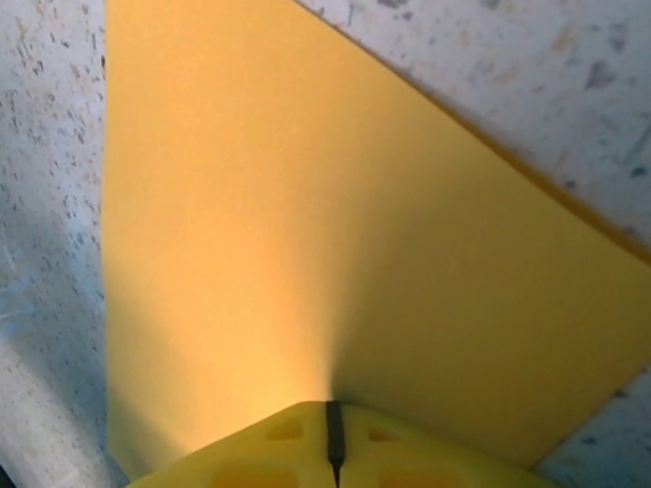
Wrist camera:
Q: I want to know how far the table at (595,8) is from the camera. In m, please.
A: 0.045 metres
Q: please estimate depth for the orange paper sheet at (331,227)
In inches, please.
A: 3.1 inches
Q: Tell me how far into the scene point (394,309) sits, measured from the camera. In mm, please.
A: 76 millimetres
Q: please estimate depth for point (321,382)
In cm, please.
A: 9.6 centimetres
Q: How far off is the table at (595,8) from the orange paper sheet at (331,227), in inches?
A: 1.7 inches
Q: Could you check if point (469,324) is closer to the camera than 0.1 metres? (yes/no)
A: Yes
